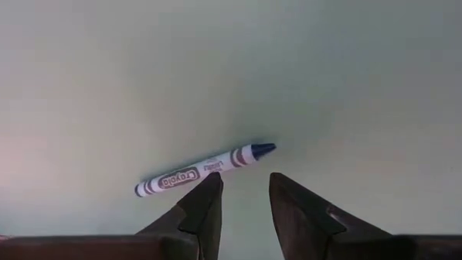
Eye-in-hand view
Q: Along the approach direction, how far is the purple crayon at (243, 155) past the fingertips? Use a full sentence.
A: The purple crayon lies ahead of the gripper tips, along the gripper axis, by 20mm.
